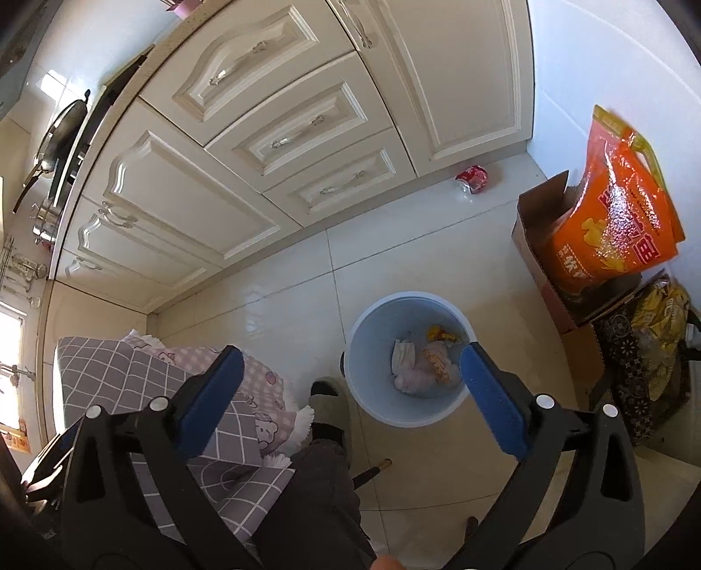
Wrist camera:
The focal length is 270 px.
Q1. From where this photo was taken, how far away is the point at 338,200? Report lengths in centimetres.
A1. I'd estimate 80.5 cm.

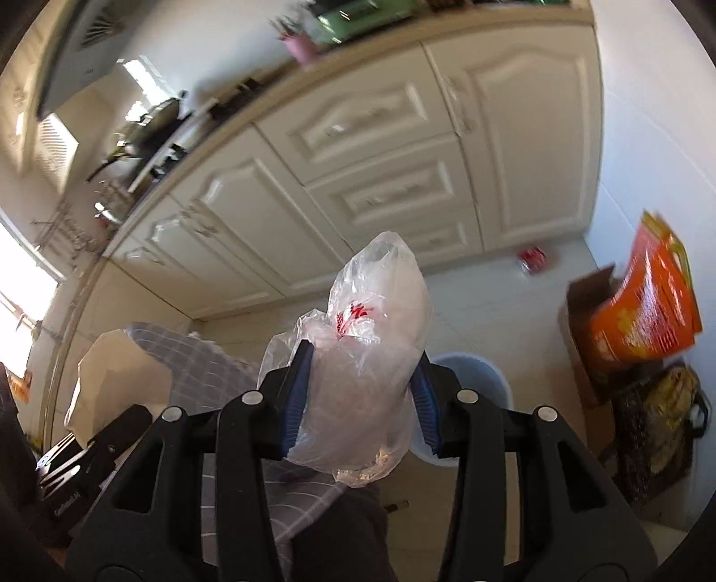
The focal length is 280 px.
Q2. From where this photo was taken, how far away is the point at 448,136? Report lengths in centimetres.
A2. I'd estimate 53.8 cm.

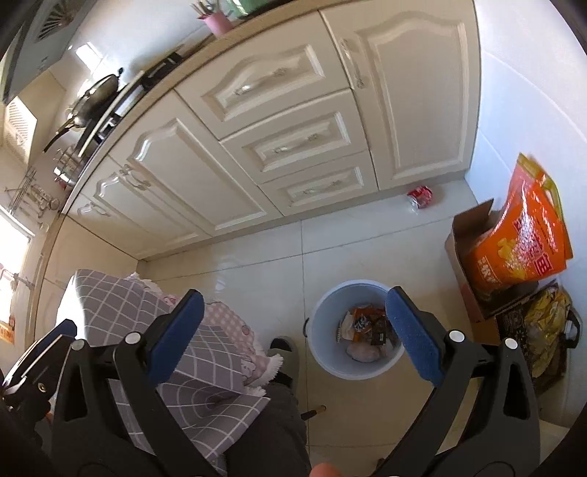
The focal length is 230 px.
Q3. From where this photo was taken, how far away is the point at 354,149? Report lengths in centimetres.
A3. I'd estimate 66.0 cm.

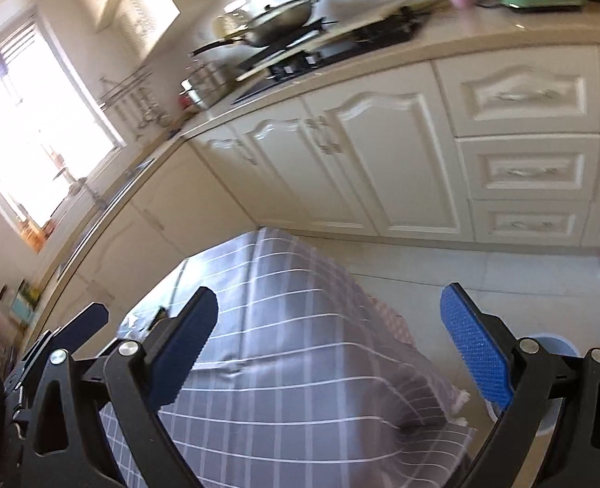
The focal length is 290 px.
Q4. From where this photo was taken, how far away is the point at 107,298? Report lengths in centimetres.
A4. I'd estimate 111.4 cm.

